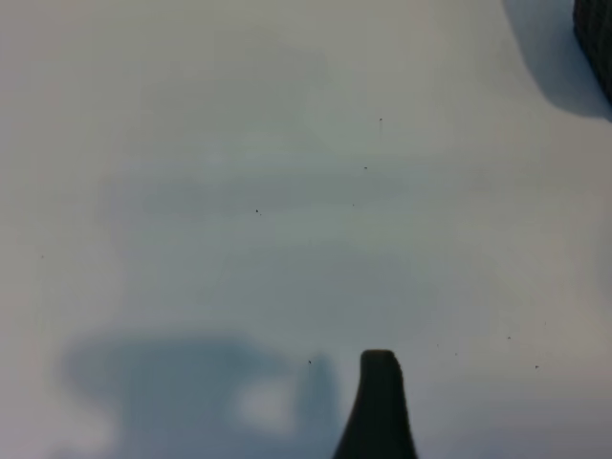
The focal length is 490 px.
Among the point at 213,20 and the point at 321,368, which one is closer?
the point at 321,368

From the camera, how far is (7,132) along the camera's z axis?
35.6 centimetres

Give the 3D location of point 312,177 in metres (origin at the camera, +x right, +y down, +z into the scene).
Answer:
(0.000, -0.027, 0.343)

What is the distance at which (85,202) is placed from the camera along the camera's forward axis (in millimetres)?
334

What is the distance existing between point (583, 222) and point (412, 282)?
12.5cm

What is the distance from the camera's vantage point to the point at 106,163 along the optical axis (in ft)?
1.137

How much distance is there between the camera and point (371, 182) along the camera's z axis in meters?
0.342

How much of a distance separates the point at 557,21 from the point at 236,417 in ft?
1.273

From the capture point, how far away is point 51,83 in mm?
375

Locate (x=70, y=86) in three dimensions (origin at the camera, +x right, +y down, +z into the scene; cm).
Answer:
(-18.2, -9.8, 37.4)

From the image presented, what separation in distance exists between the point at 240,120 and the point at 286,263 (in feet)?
0.380

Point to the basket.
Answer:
(597, 43)

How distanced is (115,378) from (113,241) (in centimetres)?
8.6

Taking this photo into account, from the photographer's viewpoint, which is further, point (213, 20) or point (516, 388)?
point (213, 20)

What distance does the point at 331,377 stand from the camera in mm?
288

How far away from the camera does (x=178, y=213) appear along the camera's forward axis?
33.1 cm

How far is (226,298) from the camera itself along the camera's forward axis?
307 millimetres
